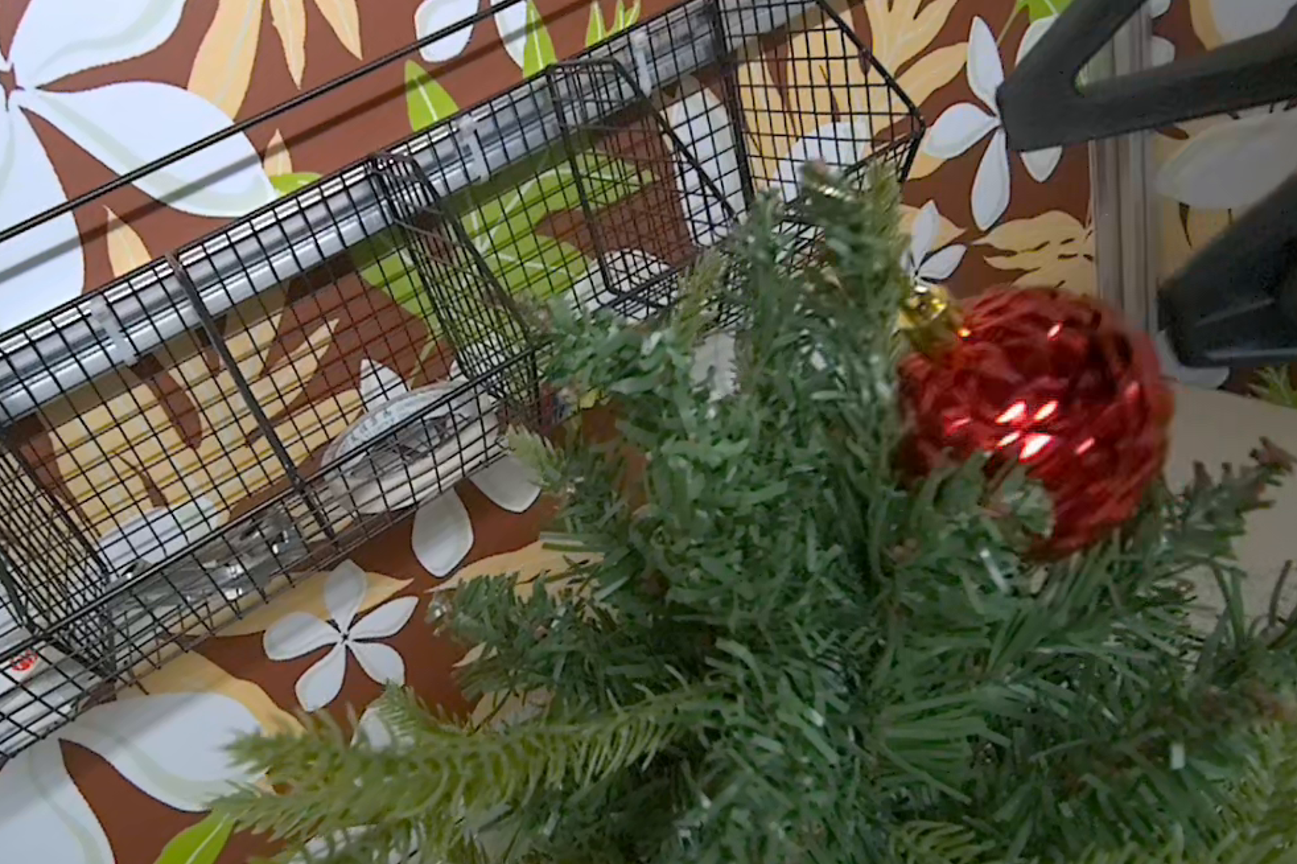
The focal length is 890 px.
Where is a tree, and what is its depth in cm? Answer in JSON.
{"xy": [905, 770], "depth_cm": 19.9}
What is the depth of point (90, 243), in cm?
44.3
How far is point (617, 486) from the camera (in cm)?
19.3
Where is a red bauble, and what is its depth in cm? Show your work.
Pixel: (1037, 381)
Endpoints: (928, 337), (1152, 478)
Apparent size = √((1152 − 928)² + (478 − 337)²) = 265 px
True size ≈ 5.0 cm
Depth = focal length × true size ÷ apparent size = 890 × 5.0 ÷ 265 = 16.8 cm
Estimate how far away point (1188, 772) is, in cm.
16.4
